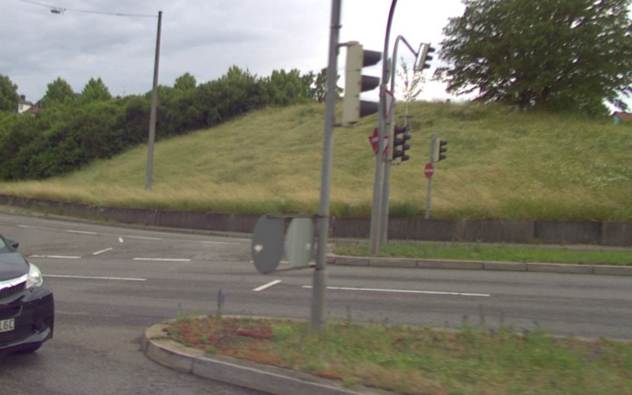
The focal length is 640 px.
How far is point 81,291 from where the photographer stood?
420 inches

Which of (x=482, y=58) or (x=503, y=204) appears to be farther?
(x=482, y=58)

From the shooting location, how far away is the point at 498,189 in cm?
2864

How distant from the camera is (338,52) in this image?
710cm

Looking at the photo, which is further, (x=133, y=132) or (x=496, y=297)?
(x=133, y=132)

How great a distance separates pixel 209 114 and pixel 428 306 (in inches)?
1711

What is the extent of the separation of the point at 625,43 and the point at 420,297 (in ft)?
106

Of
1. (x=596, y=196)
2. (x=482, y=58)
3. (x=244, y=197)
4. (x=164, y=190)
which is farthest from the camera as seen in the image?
(x=482, y=58)

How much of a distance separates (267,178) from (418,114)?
37.2 feet

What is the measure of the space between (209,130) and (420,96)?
64.1 ft

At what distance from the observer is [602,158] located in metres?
31.4

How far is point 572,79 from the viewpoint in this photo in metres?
47.2

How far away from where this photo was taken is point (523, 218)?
25586mm

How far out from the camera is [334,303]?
10181mm

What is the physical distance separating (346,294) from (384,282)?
1712 mm

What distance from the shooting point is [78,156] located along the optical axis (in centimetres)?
5058

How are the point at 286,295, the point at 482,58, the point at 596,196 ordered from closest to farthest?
1. the point at 286,295
2. the point at 596,196
3. the point at 482,58

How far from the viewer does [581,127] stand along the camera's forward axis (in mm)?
37044

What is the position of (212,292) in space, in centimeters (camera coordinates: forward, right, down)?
(1095, -179, 160)

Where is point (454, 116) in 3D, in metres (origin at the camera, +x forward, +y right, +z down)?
(40.65, 8.00, -4.71)

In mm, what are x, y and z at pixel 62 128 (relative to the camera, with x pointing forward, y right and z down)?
(53190, -22111, -5943)

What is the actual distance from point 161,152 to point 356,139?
54.5 feet

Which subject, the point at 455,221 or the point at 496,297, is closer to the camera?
the point at 496,297
